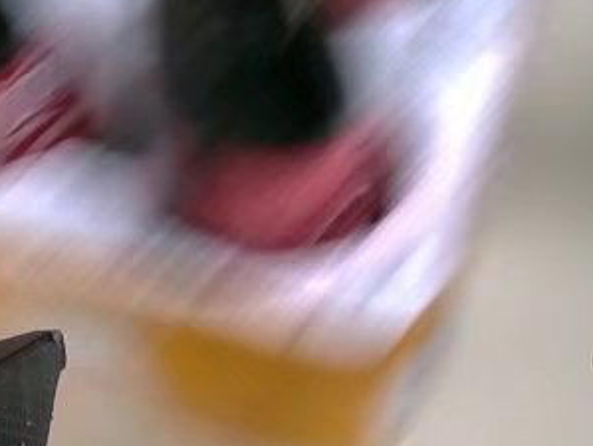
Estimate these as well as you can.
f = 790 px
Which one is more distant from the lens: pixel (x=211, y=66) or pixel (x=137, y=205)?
pixel (x=137, y=205)

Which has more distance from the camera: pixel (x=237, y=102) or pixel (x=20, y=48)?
pixel (x=20, y=48)

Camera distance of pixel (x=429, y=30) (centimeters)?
19.9 cm

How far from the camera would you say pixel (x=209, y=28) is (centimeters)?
14.3 cm

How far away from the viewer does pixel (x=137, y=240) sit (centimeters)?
16.4 cm

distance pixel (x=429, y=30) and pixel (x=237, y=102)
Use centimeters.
7.1 cm

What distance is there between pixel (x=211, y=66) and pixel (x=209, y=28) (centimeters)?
0.7 cm

